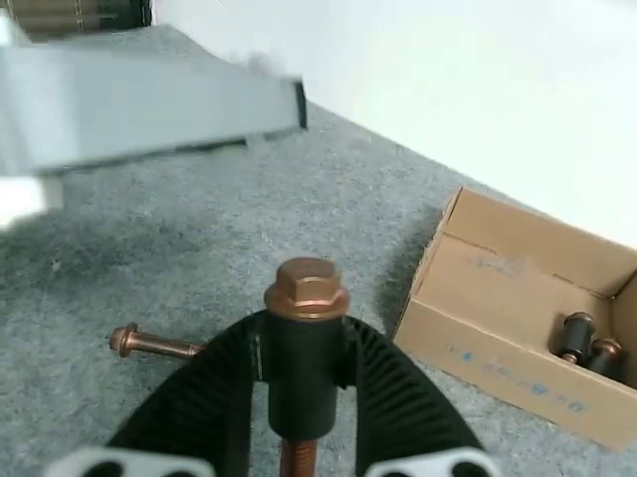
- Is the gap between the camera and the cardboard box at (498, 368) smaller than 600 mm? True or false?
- true
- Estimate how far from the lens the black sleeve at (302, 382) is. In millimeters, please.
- 116 mm from the camera.
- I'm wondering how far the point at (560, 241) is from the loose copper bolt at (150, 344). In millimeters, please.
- The distance is about 321 mm.
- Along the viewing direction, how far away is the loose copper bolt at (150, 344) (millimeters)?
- It's roughly 265 mm from the lens.
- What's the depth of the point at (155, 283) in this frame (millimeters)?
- It's about 313 mm away.
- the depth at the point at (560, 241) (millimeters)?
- Somewhere near 374 mm.
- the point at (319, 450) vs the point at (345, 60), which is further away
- I'd go with the point at (345, 60).
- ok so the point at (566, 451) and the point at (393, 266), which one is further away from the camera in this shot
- Probably the point at (393, 266).
